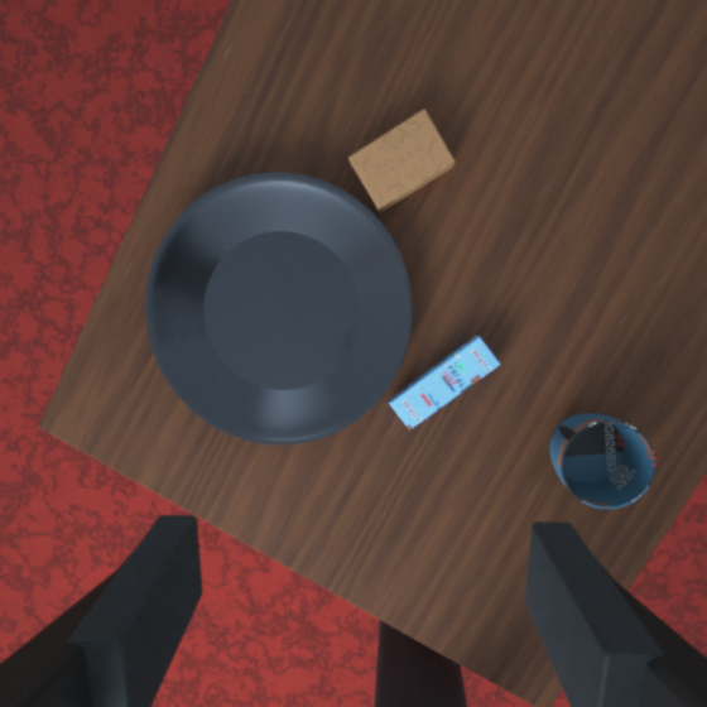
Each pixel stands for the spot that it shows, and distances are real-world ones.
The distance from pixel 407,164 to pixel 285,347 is 17.3 cm.
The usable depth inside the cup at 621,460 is 4.0 cm.
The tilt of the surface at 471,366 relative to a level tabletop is 0 degrees.
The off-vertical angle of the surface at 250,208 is 68 degrees.
